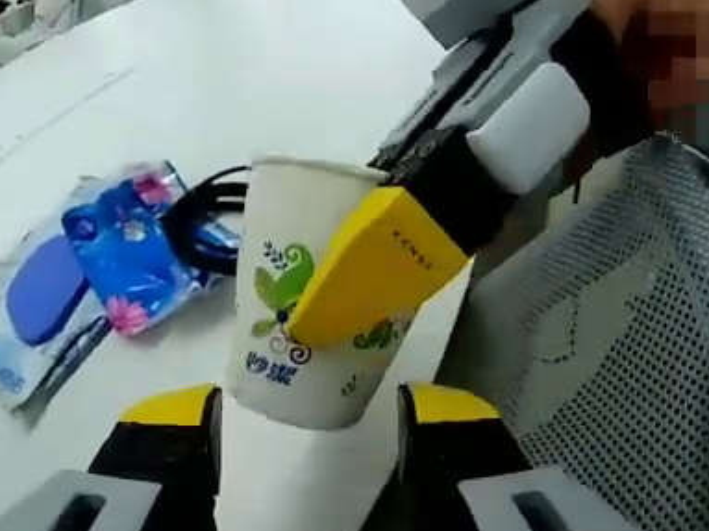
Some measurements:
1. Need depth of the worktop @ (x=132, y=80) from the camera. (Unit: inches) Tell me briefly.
The distance from the camera to the worktop @ (x=132, y=80) is 18.8in.
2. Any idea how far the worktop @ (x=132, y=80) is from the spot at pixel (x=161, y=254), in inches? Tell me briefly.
distance from the worktop @ (x=132, y=80) to the spot at pixel (x=161, y=254) is roughly 15.9in
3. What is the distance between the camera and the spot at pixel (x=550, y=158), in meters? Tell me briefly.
The distance from the camera to the spot at pixel (x=550, y=158) is 0.084m.
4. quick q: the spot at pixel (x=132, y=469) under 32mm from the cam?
no
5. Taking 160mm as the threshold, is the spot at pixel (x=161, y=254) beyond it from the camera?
yes
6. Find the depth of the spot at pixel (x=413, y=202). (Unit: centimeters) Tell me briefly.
The spot at pixel (x=413, y=202) is at a depth of 8.9cm.
